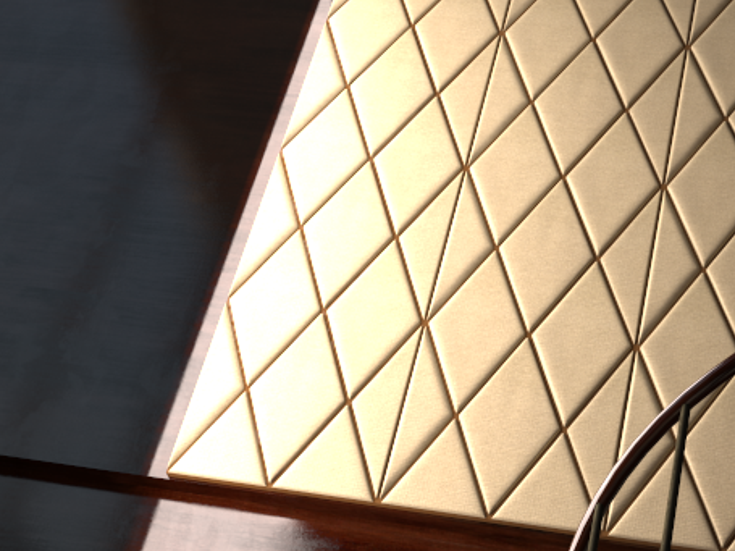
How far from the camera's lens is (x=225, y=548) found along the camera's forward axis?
385 centimetres

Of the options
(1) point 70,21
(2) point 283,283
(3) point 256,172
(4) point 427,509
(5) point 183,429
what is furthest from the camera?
(1) point 70,21

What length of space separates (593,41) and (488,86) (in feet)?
1.25

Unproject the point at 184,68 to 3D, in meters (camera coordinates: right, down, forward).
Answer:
(-0.61, -0.69, 4.90)

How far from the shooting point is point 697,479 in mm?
3665

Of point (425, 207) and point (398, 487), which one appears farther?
point (425, 207)

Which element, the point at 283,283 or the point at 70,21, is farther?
the point at 70,21

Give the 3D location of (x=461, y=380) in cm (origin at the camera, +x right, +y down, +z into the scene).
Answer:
(26, 29, 395)

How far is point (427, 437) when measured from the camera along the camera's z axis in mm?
3861

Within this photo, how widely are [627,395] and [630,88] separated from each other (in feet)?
3.72

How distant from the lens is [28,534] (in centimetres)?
397

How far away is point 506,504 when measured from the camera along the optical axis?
3698 millimetres

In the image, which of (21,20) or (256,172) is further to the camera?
(21,20)

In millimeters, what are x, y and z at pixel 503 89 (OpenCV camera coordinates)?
(432, -587, 4599)

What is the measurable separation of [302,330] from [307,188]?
53cm

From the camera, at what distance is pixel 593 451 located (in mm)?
3762

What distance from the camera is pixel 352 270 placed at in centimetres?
424

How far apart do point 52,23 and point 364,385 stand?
6.42 feet

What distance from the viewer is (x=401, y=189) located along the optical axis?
441 cm

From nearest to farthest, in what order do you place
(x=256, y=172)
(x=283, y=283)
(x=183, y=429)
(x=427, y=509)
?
(x=427, y=509) → (x=183, y=429) → (x=283, y=283) → (x=256, y=172)

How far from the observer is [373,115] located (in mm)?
4609

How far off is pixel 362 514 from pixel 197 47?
189cm

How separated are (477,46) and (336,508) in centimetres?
170
